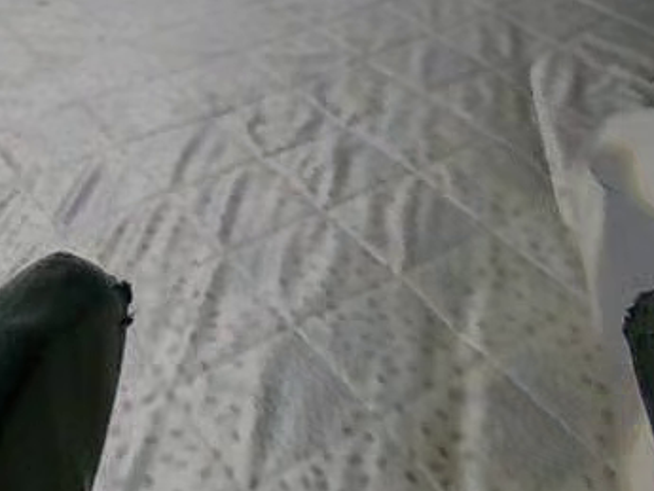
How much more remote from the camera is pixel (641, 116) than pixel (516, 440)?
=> Pixel (641, 116) is 9.4 centimeters farther back.
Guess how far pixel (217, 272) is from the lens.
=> Roughly 61.7 centimeters from the viewpoint.
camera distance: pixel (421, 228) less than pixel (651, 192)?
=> No
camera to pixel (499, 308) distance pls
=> It's roughly 58.1 centimeters from the lens.
